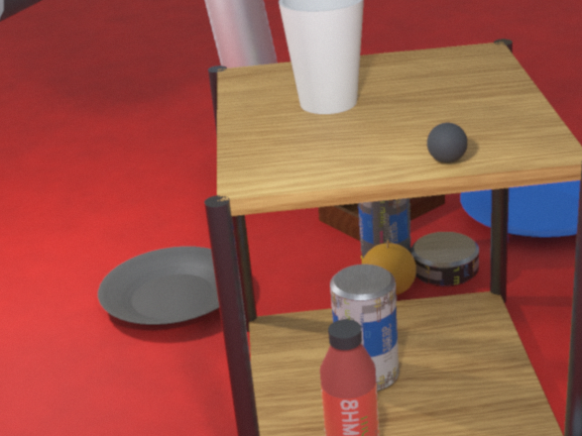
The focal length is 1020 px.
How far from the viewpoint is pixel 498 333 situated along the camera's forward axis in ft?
3.72

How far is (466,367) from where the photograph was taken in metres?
1.08

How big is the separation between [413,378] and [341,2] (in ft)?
1.32

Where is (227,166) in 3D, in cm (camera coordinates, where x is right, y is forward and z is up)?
(-5.2, 84.9, 4.2)

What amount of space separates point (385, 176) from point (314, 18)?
0.539ft

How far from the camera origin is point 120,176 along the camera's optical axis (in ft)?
5.28

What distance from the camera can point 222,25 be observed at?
4.516 feet

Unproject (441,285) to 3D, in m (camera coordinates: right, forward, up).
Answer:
(0.185, 1.248, -0.084)

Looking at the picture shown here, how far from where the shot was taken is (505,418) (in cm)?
100.6

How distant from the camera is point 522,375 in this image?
1064 mm

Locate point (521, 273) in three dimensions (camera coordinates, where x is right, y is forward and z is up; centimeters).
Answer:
(28.7, 126.3, -7.0)

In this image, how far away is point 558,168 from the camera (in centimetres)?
80.1

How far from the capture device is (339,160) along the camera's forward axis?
2.766 feet

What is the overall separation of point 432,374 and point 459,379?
0.096ft

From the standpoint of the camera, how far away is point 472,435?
0.99 m
